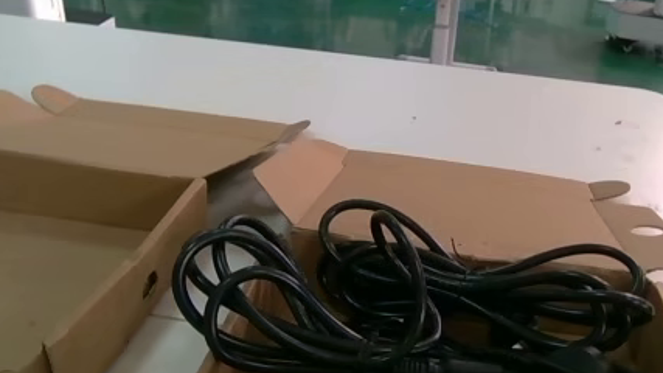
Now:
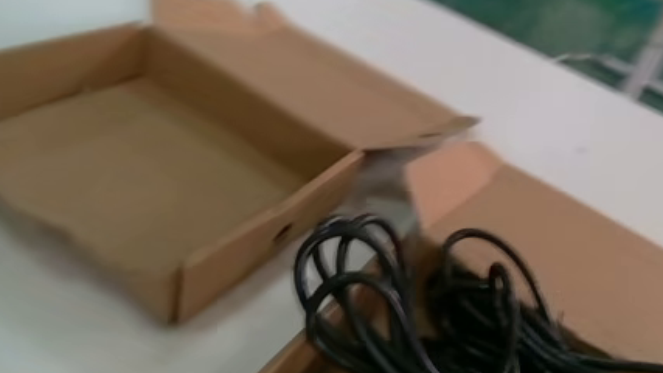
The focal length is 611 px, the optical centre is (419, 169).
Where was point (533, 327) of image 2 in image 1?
[434, 265]
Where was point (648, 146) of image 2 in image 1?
[469, 97]
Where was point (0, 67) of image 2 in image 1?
out of view
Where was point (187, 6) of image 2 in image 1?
out of view
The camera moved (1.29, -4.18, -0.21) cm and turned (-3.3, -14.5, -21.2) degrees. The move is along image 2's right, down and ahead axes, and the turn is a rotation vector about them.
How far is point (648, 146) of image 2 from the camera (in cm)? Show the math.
Match in image 1: (469, 97)
Lens distortion: small
Without the rotation = (469, 97) rotated by (3.3, 14.5, 21.2) degrees = (661, 111)
Shift in y = 111 - 146 = -35 px
Pixels from centre = 111 - 169 = -58 px
Depth = (focal length × move down - pixels from centre × move ahead) / shift = (611 × (-4.18) - (-58) × (-0.21)) / (-35) = (-2553.98 - 12.18) / (-35) = -2566.16 / (-35) = 73.3 cm
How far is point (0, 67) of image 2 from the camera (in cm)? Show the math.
Match in image 1: out of view, so can't triangulate
Depth ≈ 43.5 cm
